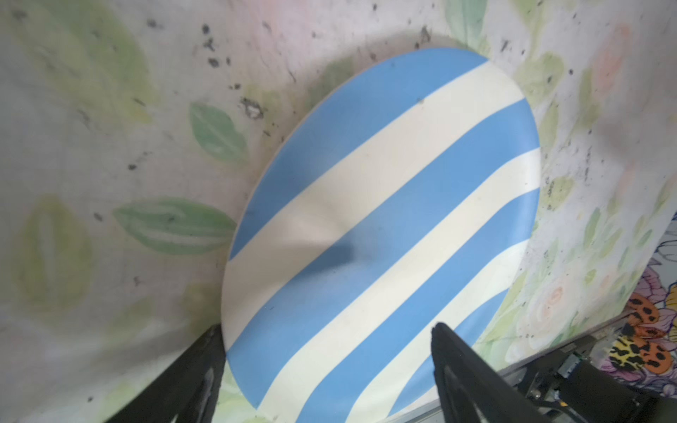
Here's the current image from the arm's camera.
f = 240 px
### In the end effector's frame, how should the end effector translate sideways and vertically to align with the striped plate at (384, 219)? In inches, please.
In the gripper's own frame, pointing the fingers straight at the striped plate at (384, 219) calls for a shift of 1.1 inches to the right and 1.2 inches up.

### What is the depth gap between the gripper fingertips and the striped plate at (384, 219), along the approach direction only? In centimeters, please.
The axial distance from the jaws to the striped plate at (384, 219) is 3.5 centimeters.

